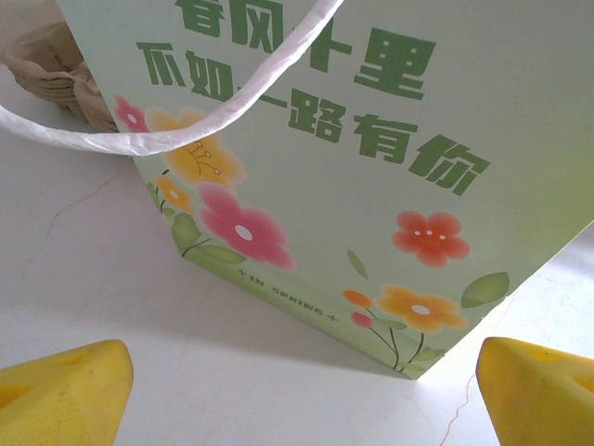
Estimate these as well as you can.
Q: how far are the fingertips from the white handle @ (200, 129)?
About 7.0 centimetres.

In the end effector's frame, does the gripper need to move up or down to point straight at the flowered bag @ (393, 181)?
Up.

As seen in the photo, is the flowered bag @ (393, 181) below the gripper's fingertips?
No.

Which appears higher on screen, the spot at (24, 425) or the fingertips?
The fingertips.

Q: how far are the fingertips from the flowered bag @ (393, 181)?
About 6.4 centimetres.

